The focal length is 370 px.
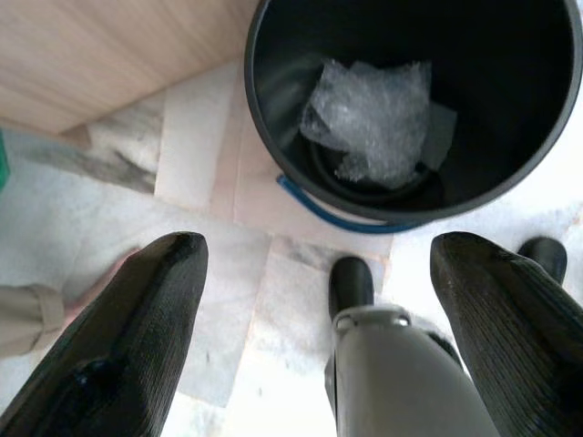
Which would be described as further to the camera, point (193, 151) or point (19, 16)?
point (193, 151)

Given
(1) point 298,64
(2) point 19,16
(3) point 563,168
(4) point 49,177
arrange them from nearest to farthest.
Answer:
(2) point 19,16 → (1) point 298,64 → (3) point 563,168 → (4) point 49,177

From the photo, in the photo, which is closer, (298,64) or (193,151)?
(298,64)

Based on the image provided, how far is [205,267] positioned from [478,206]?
0.263 m

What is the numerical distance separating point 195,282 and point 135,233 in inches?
24.46

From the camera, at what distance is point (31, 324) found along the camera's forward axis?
518 millimetres

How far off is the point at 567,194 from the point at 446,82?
0.877 ft

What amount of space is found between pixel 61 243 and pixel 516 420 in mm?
771

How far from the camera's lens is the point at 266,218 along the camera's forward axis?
61.6 cm

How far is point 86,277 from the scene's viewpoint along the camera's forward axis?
26.40 inches

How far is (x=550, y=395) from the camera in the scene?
57mm

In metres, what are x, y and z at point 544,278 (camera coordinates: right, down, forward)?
(0.048, 0.012, 0.069)

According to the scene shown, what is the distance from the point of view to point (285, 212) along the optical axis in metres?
0.608

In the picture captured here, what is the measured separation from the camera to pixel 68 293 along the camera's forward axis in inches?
26.56

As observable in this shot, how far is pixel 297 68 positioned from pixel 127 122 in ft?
1.211

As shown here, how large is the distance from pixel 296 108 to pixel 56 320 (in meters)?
0.477

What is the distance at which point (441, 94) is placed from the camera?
490 millimetres

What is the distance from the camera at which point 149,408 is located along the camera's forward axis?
6.7 centimetres

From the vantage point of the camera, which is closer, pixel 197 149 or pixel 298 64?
pixel 298 64

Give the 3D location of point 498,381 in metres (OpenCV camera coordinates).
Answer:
(0.040, 0.032, 0.070)

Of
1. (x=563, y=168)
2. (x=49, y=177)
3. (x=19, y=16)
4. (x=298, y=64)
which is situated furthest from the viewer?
(x=49, y=177)

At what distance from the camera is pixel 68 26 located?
363mm

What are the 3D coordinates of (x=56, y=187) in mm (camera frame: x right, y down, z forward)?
(-438, -50, 680)
